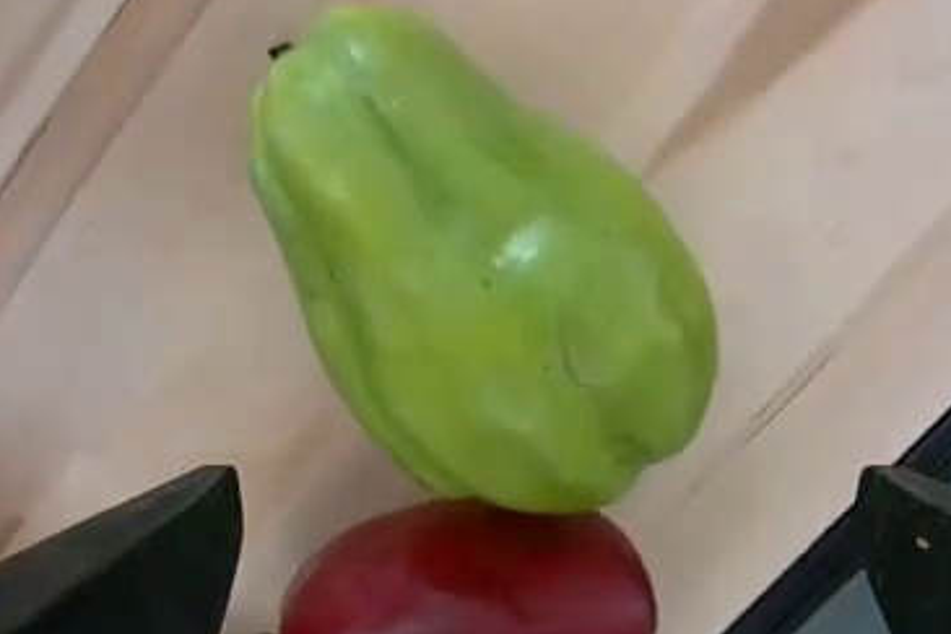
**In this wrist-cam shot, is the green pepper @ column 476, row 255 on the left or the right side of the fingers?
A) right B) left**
B

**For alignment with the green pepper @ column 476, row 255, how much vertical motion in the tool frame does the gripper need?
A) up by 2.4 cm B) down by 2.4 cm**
A

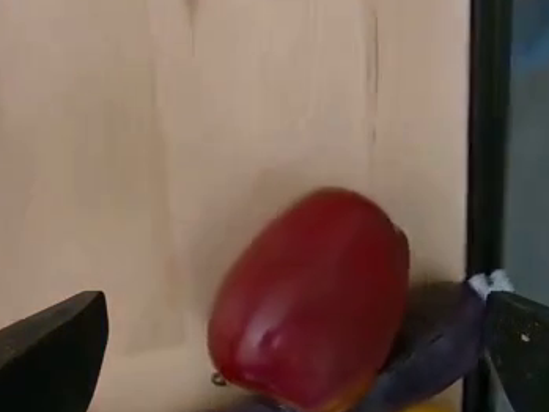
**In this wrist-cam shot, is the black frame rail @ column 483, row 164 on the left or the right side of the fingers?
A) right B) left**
A

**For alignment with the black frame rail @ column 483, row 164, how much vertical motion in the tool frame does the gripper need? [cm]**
up by 0.2 cm

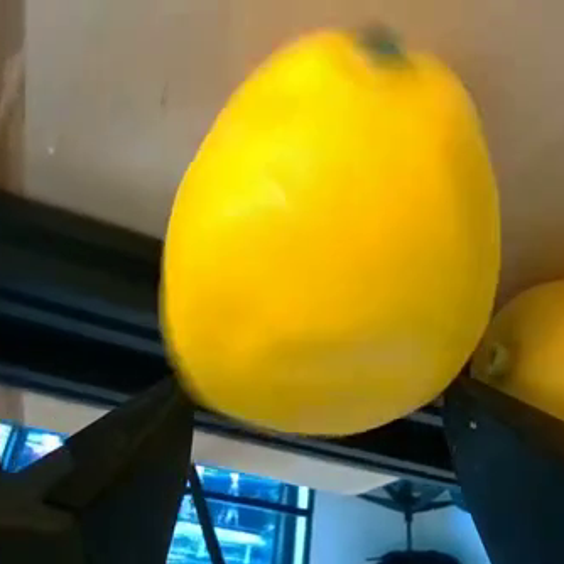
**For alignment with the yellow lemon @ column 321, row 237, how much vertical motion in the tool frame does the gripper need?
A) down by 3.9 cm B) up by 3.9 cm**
B

